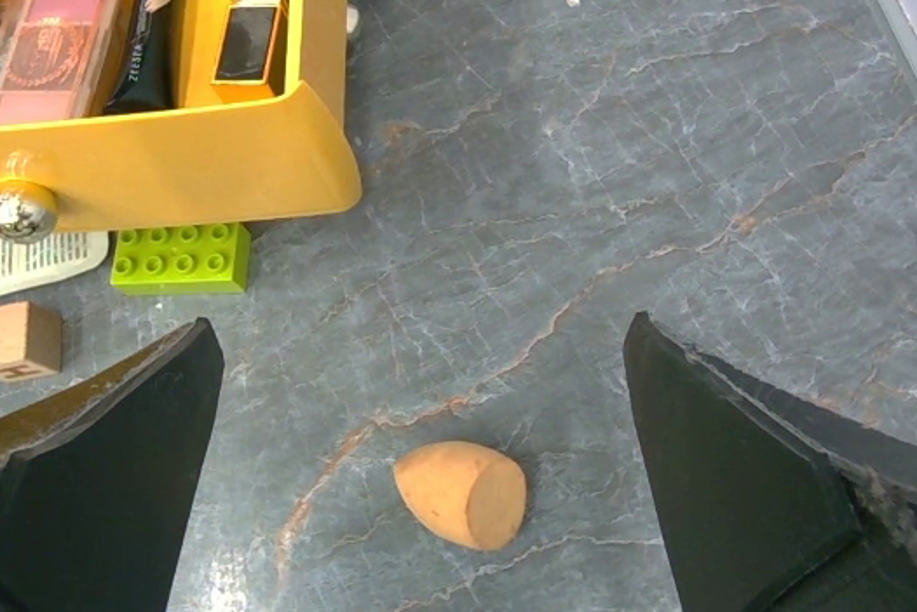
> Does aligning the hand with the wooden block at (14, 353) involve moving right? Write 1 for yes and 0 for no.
0
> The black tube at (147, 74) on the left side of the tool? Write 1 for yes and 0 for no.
1
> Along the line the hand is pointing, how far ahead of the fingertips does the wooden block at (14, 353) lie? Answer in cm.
10.3
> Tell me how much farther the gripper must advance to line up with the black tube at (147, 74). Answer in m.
0.161
